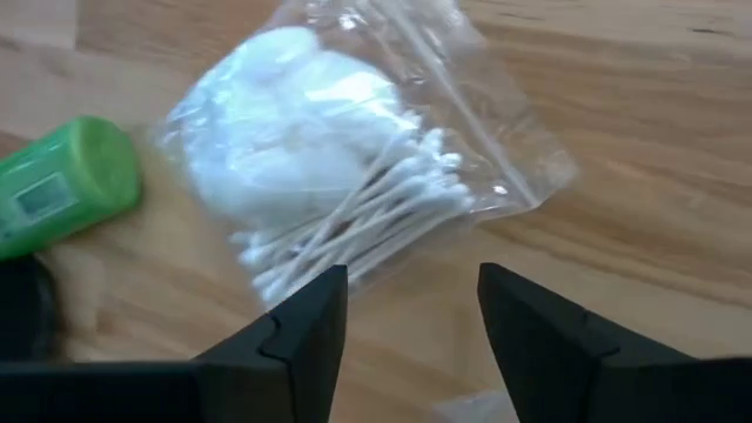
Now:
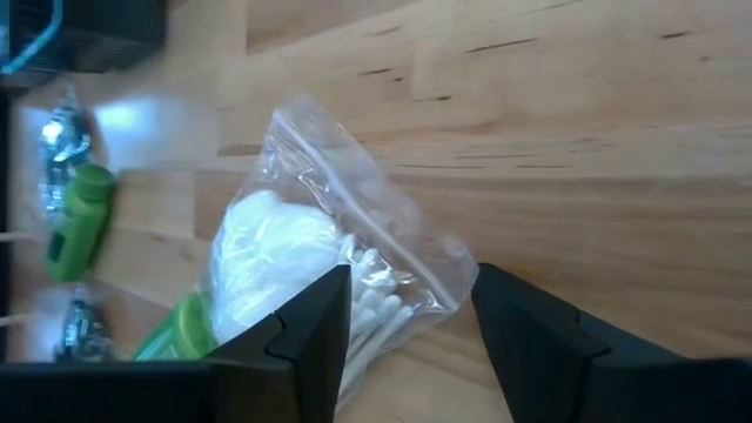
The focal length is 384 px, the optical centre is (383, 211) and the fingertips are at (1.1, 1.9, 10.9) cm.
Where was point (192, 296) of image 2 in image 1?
[84, 121]
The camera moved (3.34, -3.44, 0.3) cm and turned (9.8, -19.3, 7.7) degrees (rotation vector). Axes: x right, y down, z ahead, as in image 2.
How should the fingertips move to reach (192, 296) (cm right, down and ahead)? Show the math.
Match in image 1: (84, 121)
Lens distortion: small
Corrected for the turn = (84, 121) rotated by (-9.8, 19.3, -7.7) degrees = (253, 223)
Disparity in y = 223 − 296 = -73 px
Pixels from centre = 223 − 211 = 12 px
Depth = (focal length × move down − pixels from centre × move ahead) ÷ disparity = (384 × (-3.44) − 12 × 0.3) ÷ (-73) = (-1320.96 − 3.6) ÷ (-73) = -1324.56 ÷ (-73) = 18.1 cm
Right of the camera = (x − centre x) × depth ÷ focal length = (192 − 383) × 18.1 ÷ 384 = -9.0 cm
Down from the camera = (y − centre y) × depth ÷ focal length = (296 − 211) × 18.1 ÷ 384 = 4.0 cm
Offset = (right, down, depth) − fingertips = (-9.0, 4.0, 18.1) − (1.1, 1.9, 10.9) = (-10.1, 2.1, 7.2) cm
Is that point where the fingertips would close? no
